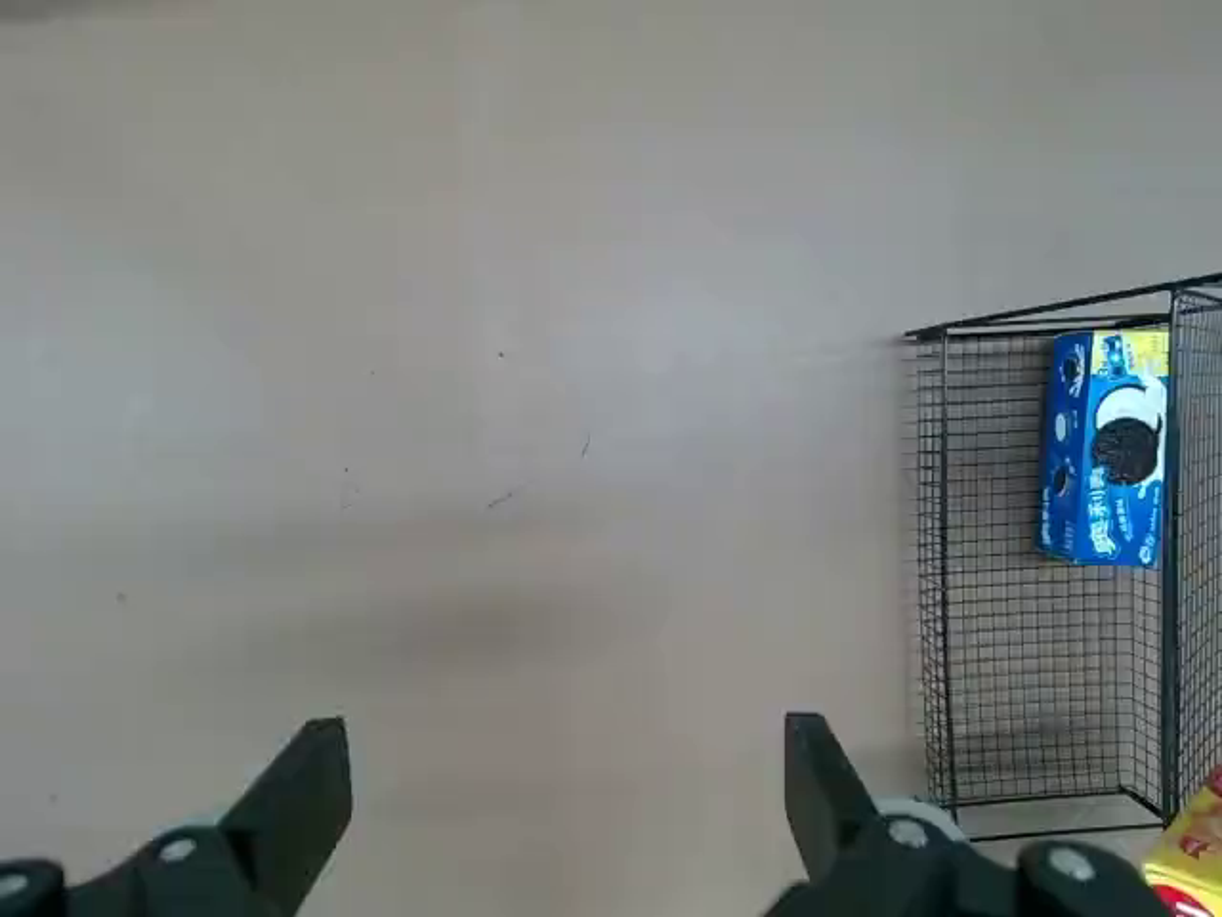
- Guess the length of the box at (1104, 405).
- approximately 17.0 cm
